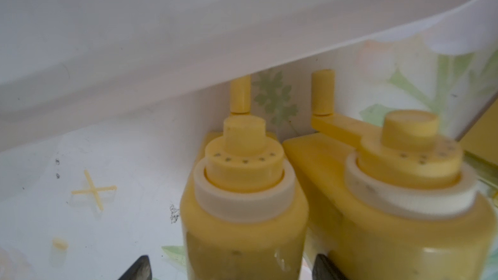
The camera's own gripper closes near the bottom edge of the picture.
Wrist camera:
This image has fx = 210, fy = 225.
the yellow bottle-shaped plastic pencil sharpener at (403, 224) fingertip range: 0.07 m
